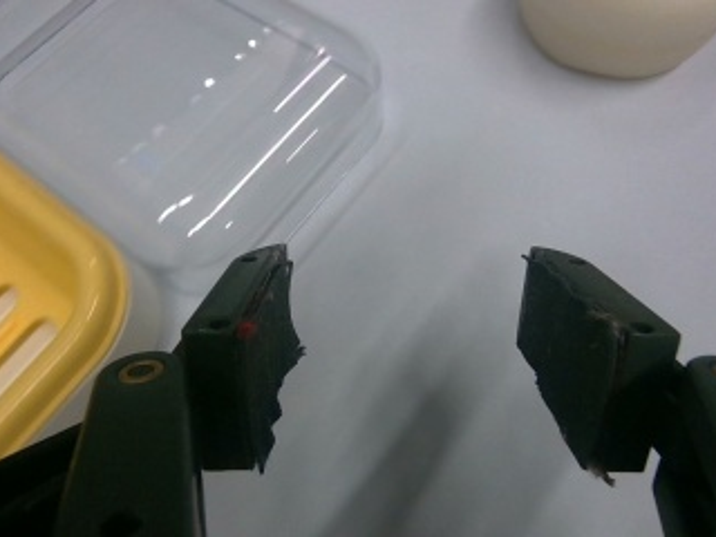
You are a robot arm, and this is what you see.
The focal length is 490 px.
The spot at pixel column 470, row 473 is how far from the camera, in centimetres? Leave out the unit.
12.2
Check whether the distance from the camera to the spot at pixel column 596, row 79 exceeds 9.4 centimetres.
Yep
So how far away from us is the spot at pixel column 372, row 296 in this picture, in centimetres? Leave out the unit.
14.1
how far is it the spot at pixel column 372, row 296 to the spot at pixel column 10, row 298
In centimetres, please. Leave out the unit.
10.6
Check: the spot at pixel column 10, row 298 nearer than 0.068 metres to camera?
Nope
